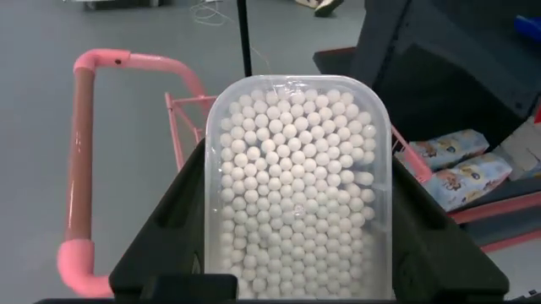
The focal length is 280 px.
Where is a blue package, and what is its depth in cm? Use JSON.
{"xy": [461, 184], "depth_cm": 64.9}
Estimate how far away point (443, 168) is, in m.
0.719
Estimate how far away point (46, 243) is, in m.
1.158
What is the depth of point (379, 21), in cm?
61.7
